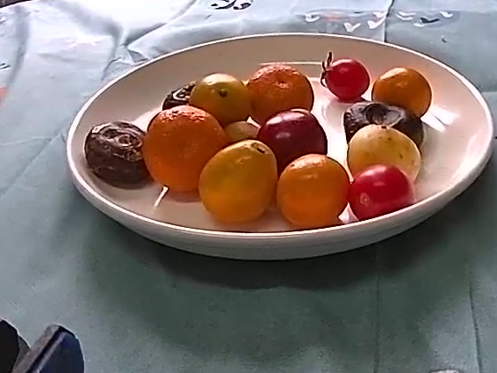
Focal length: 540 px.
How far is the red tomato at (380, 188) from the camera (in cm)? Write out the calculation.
Real size ≈ 2.9 cm
Edge pixels: (349, 198), (409, 180)
Size in the image = sqrt((409 - 349)^2 + (198 - 180)^2) = 63 px
Depth = focal length * real size / size in the image = 540 * 2.9 / 63 = 24.9 cm
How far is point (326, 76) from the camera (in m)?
0.386
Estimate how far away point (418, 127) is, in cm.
31.6
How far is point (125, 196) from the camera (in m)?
0.291
